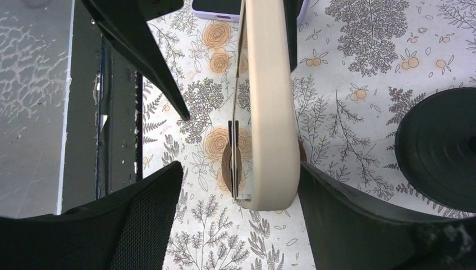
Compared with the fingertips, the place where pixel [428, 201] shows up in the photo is lower.
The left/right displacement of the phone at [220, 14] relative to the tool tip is 2.4cm left.
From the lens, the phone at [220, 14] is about 31.0cm away.
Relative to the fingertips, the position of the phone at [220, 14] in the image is higher.
